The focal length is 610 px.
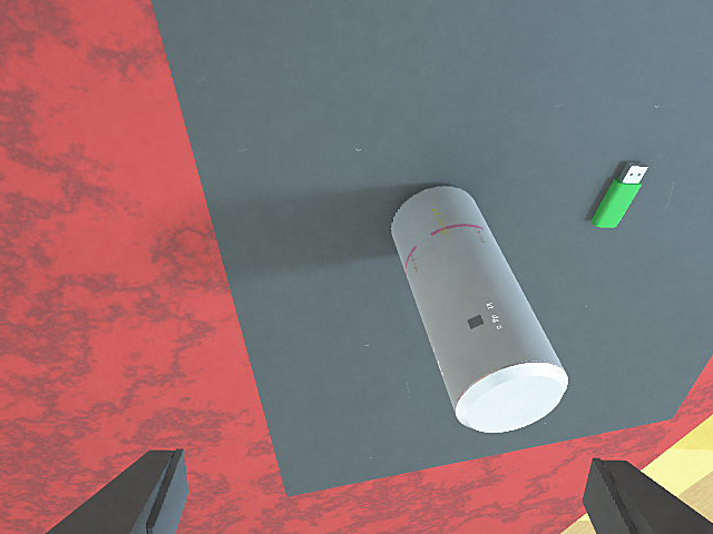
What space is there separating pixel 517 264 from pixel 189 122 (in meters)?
0.235

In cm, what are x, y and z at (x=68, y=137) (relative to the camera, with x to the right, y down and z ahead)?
(-13.6, -6.2, 28.8)

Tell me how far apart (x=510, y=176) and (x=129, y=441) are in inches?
13.66

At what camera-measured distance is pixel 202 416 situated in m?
0.469

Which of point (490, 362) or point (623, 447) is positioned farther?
point (623, 447)

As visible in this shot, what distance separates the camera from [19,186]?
11.84 inches

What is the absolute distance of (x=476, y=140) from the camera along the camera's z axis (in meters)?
0.335

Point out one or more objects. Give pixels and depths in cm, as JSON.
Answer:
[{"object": "can", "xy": [476, 314], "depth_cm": 28.2}, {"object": "plug", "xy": [619, 196], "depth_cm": 37.6}]

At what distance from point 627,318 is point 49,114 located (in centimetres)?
42.8

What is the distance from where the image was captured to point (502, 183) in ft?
1.183

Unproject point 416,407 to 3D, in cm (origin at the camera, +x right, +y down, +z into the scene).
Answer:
(5.1, 12.0, 52.0)

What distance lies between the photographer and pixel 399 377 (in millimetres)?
483

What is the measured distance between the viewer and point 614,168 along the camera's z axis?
0.370 meters

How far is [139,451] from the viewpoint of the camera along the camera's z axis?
1.594 ft

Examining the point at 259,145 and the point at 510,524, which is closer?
the point at 259,145

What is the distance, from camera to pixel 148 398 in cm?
44.1

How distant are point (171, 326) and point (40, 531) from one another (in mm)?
300
